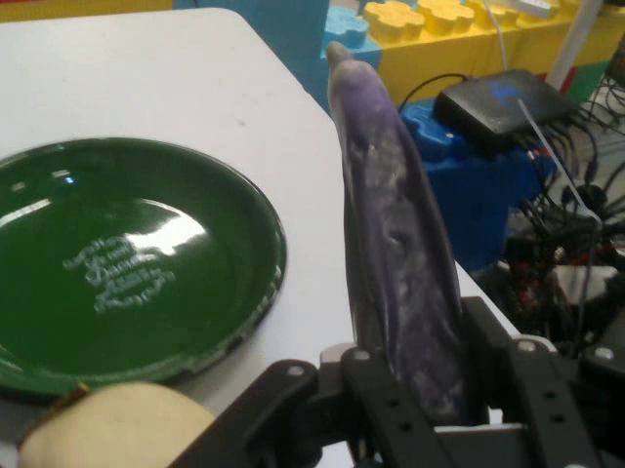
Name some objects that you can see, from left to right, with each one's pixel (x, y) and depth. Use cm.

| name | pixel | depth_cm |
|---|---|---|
| green plate | [122, 259] | 39.7 |
| beige round object | [132, 425] | 25.4 |
| blue toy block | [293, 29] | 109.0 |
| blue toy block | [343, 25] | 121.4 |
| yellow toy block | [449, 40] | 133.5 |
| blue toy block | [476, 194] | 104.1 |
| yellow toy block | [489, 61] | 145.5 |
| yellow toy block | [541, 41] | 152.2 |
| yellow toy block | [604, 39] | 171.9 |

